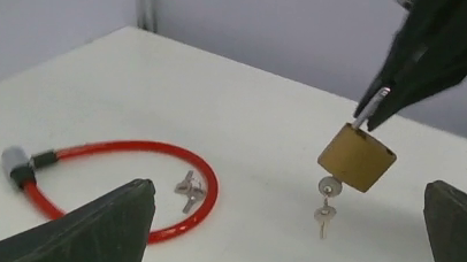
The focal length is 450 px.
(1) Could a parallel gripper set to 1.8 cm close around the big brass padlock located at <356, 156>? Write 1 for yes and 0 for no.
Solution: 0
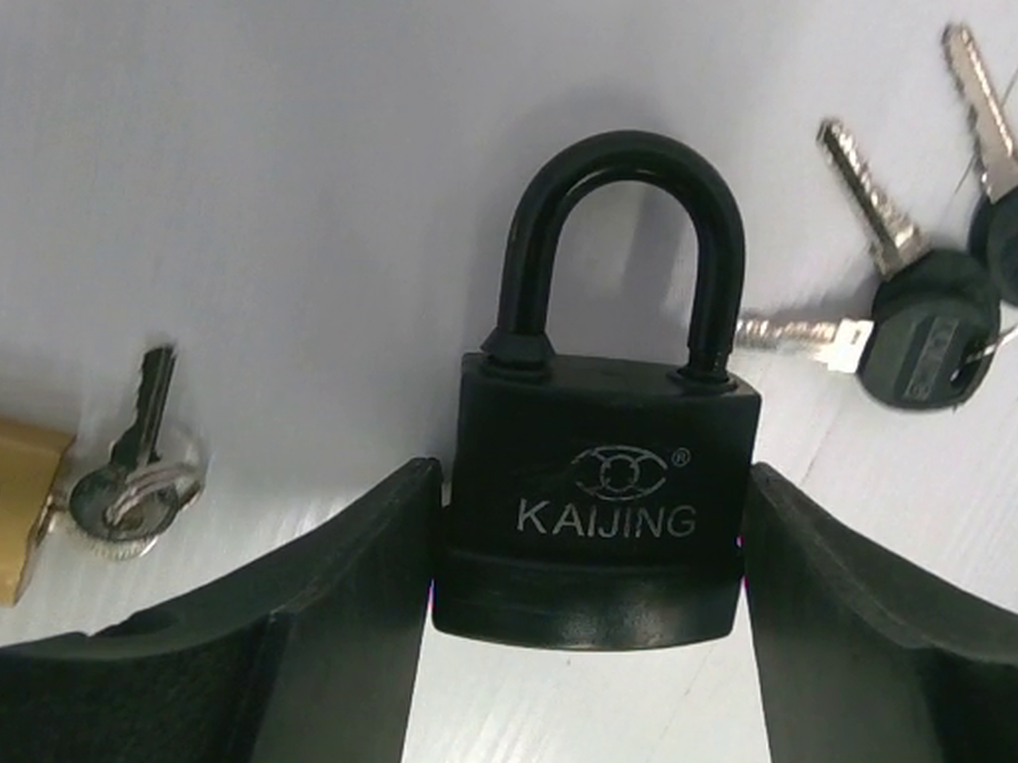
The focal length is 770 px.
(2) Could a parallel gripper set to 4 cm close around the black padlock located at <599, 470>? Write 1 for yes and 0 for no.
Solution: 0
